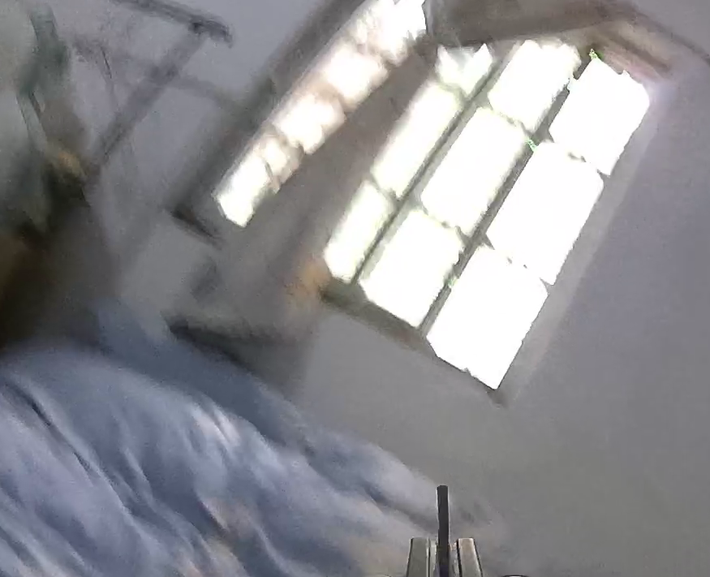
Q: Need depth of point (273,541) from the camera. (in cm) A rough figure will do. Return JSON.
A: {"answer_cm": 81}
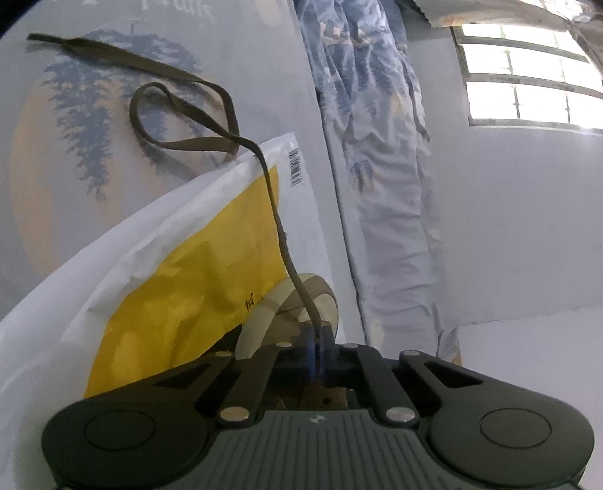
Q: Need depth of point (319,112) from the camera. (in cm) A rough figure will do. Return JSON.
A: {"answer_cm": 43}
